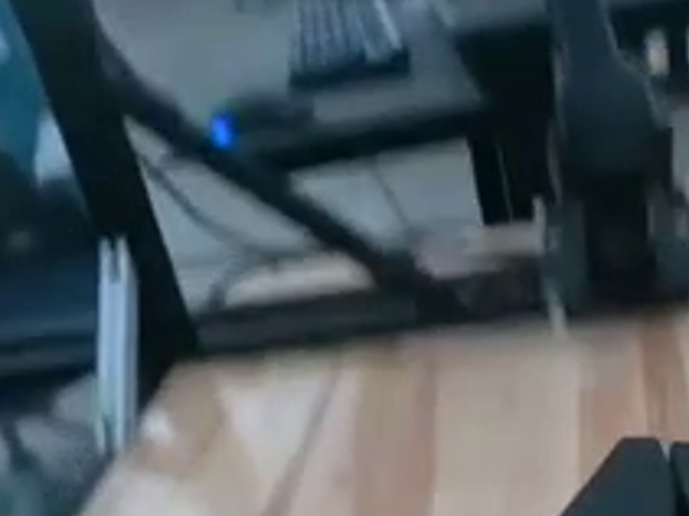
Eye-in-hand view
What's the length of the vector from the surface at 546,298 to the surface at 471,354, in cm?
7.7 cm
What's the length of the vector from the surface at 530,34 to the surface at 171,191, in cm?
45.9 cm
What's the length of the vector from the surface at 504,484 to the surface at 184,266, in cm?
34.4 cm
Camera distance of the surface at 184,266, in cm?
85.5 cm
